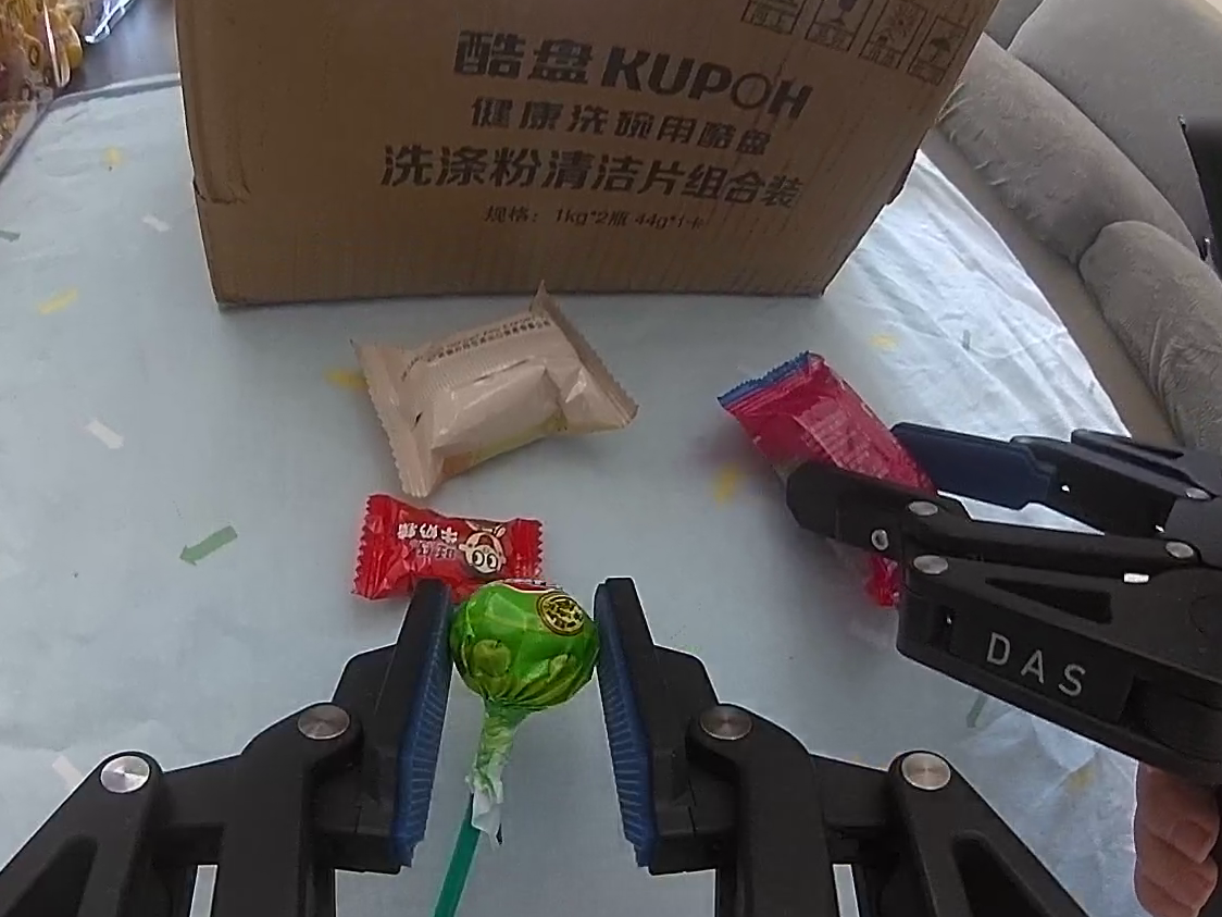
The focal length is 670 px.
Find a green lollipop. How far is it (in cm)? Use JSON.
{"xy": [526, 646], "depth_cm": 10.3}
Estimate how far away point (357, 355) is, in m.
0.18
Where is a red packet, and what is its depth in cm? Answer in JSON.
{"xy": [814, 418], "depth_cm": 17.6}
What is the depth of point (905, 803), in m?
0.06
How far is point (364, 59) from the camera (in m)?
0.14
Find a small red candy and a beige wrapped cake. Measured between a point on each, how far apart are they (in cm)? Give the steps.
Small red candy: at (445, 545), depth ~ 14.8 cm
Beige wrapped cake: at (494, 396), depth ~ 16.3 cm
Gap in the image plane ~ 3.6 cm
Depth gap = 16.3 - 14.8 = 1.5 cm
Straight-line distance = sqrt(gap in the image plane**2 + depth gap**2) = sqrt(3.6**2 + 1.5**2) = 3.9 cm
